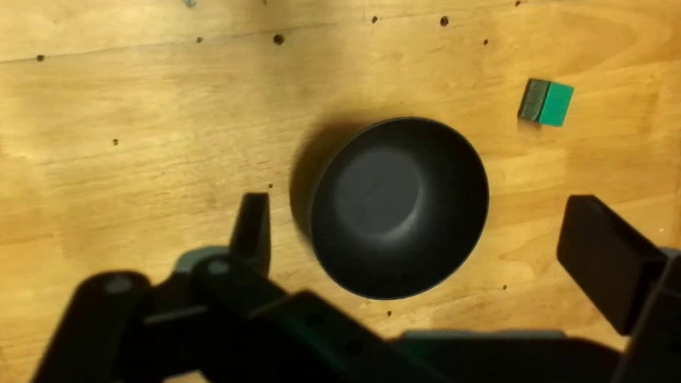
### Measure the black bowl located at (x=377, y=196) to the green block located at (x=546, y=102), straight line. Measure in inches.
They're about 7.3 in apart.

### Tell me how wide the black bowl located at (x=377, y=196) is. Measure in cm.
About 17.0 cm across.

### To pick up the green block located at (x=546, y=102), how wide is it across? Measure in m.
My estimate is 0.045 m.

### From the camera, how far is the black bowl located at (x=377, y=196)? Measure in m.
0.522 m, roughly.

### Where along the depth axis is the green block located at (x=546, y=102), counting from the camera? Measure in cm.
The depth is 51.9 cm.

